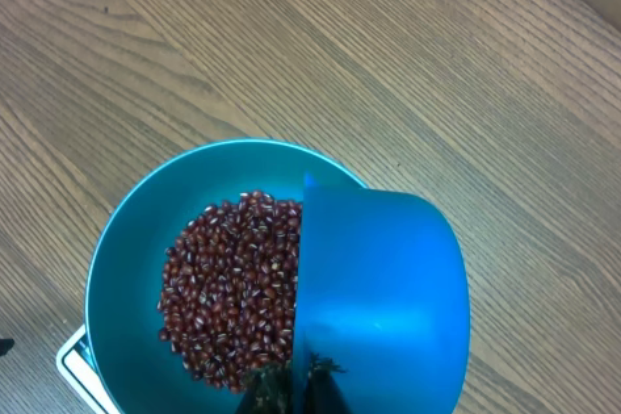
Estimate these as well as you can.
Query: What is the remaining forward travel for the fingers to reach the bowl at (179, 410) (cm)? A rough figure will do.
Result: 10 cm
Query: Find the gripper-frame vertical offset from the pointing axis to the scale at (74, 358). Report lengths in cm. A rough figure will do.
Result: Down: 13 cm
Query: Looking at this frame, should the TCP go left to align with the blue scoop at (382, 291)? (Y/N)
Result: N
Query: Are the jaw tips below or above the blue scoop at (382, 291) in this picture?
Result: Below
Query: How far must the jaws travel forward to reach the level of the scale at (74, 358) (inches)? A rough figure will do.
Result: 6 in
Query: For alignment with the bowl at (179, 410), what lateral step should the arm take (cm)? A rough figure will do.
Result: Left: 7 cm
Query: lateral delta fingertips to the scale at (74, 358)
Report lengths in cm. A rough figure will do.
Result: Left: 16 cm
